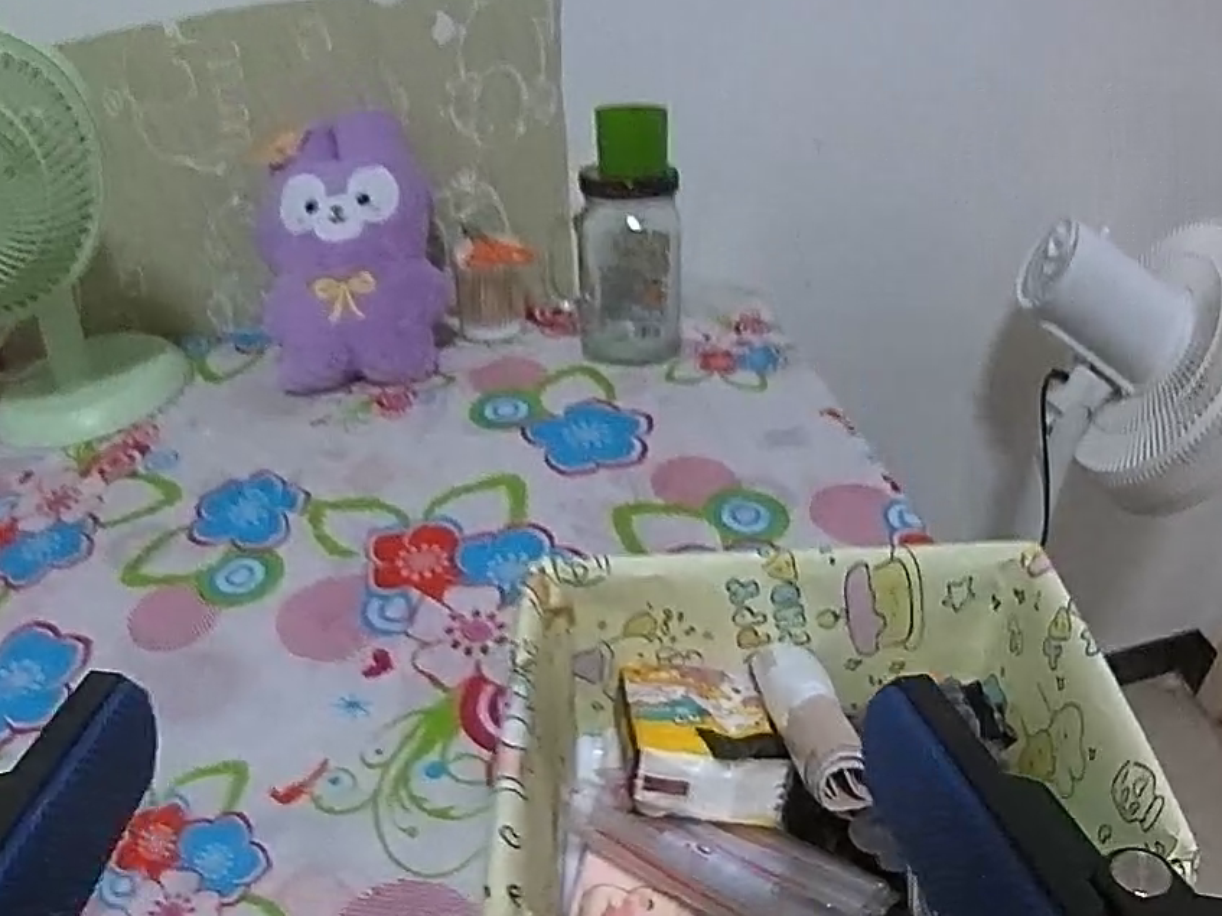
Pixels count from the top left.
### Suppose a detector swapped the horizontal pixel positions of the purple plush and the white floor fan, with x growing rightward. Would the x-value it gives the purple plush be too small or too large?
Too large.

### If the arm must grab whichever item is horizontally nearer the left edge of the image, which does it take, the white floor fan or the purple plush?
The purple plush.

